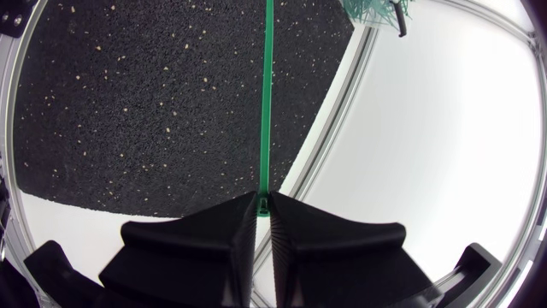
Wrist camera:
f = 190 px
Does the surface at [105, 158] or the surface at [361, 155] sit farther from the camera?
surface at [361, 155]
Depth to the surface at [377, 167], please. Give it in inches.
18.4
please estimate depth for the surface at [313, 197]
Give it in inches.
22.8
